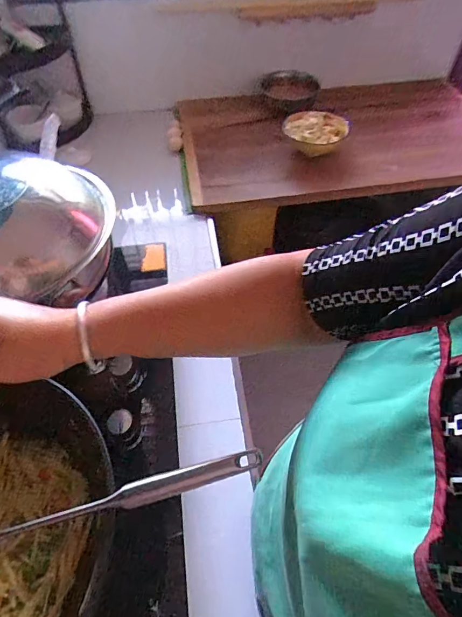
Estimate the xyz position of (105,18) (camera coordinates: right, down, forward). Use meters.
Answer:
(-0.385, -0.889, 1.154)

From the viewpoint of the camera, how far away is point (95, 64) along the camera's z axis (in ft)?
4.325

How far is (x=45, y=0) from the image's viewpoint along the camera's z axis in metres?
1.100

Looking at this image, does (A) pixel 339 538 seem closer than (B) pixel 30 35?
Yes

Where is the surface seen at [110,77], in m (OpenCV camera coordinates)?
(-0.441, -0.843, 1.375)

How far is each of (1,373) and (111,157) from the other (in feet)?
5.469

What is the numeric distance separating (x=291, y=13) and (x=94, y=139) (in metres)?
0.895

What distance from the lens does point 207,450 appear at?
68.8 cm

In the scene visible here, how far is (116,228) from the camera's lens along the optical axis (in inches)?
74.13

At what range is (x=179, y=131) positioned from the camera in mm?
1263

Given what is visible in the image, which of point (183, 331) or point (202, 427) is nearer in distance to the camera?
point (183, 331)

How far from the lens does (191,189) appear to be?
41.92 inches

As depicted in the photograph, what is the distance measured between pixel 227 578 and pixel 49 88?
1412mm

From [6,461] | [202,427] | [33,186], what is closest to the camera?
[6,461]

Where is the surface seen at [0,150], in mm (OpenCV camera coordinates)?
(-679, -464, 1105)

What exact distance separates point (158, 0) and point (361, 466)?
1.305 m

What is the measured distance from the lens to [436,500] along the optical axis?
175 millimetres

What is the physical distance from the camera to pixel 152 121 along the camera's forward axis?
60.72 inches

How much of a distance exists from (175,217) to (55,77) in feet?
2.496

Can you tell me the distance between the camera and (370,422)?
0.228 meters

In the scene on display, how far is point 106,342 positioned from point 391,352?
21.8 cm

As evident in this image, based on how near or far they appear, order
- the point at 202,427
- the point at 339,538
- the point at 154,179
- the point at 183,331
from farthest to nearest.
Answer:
the point at 154,179 → the point at 202,427 → the point at 183,331 → the point at 339,538

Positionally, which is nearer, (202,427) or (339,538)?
(339,538)
